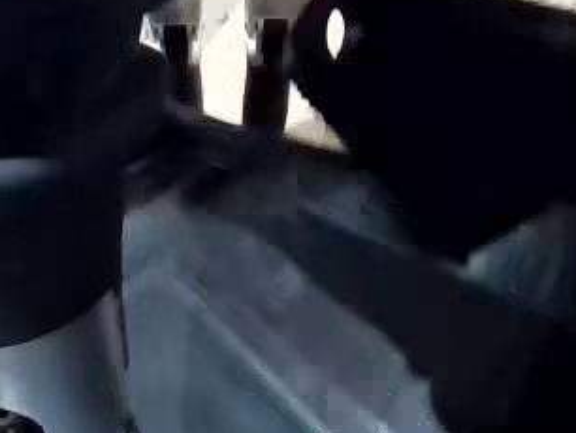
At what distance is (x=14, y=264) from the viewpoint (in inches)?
2.43

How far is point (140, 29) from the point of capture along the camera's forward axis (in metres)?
0.064

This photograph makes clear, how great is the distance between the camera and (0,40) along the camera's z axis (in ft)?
0.161

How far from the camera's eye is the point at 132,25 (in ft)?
0.201

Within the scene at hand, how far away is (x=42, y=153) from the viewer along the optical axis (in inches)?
2.22

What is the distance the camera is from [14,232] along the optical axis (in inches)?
2.33

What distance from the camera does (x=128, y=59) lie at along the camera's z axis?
0.207 ft

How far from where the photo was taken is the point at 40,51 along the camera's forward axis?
52 mm
